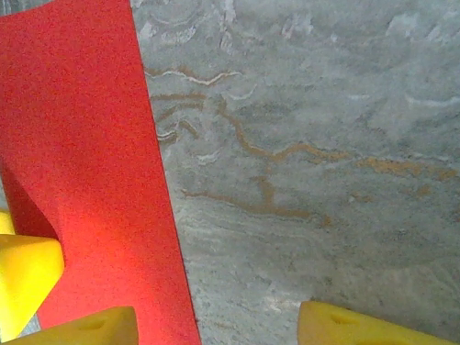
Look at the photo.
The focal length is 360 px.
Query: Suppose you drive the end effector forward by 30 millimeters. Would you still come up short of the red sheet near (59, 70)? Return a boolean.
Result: true
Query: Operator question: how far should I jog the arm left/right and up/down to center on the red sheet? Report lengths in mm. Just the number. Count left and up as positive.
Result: [62, 53]
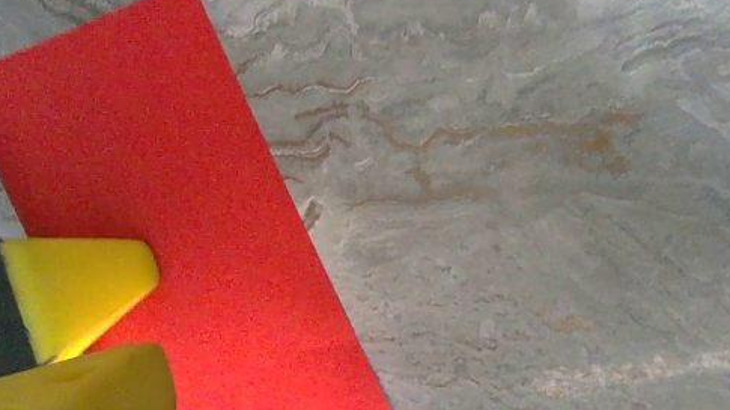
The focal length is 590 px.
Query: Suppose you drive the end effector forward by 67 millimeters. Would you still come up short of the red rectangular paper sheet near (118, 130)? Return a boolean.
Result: true
